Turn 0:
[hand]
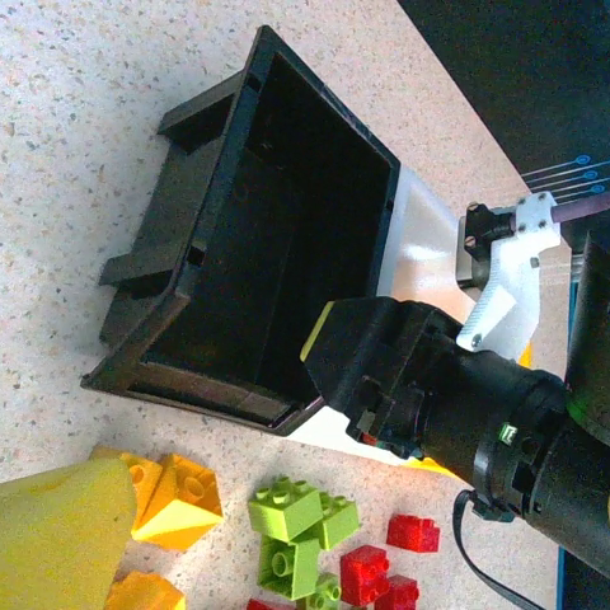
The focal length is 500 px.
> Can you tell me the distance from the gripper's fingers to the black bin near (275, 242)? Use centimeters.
About 25.3 cm from the black bin near (275, 242).
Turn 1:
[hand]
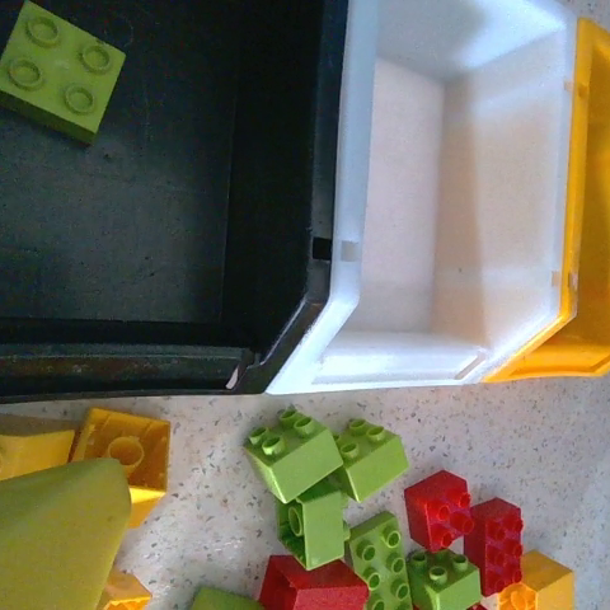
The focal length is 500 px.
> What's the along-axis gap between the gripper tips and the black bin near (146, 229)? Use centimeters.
12.2 cm forward.
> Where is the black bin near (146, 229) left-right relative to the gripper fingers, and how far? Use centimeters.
Maybe 9.1 cm left.
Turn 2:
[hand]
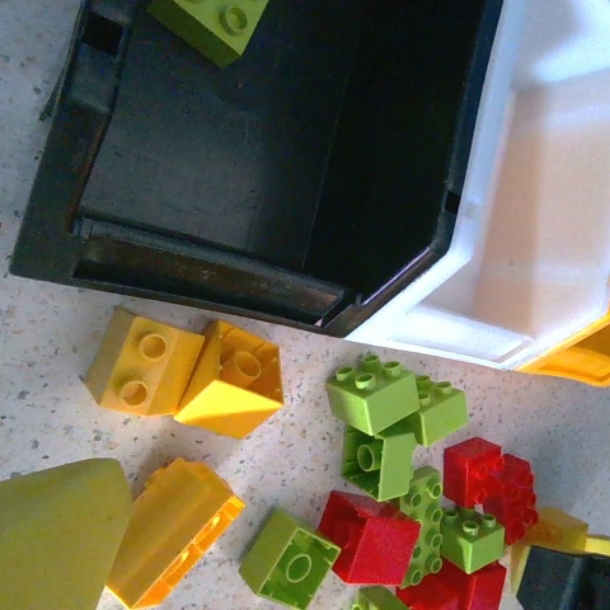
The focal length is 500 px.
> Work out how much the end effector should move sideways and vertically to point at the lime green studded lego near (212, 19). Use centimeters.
Roughly 5.6 cm left and 8.4 cm up.
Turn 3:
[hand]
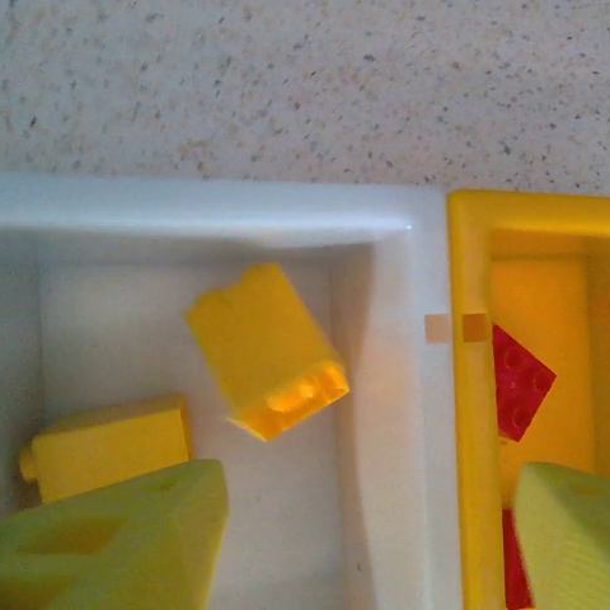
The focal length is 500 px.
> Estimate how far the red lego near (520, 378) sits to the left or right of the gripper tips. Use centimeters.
Probably 5.8 cm right.
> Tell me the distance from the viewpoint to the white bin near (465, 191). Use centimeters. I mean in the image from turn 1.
Somewhere near 26.3 cm.
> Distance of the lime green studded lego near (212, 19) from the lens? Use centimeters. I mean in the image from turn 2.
That's 17.1 cm.
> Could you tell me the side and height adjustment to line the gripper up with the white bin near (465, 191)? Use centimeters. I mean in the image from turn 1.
Move 4.9 cm right and 0.7 cm up.
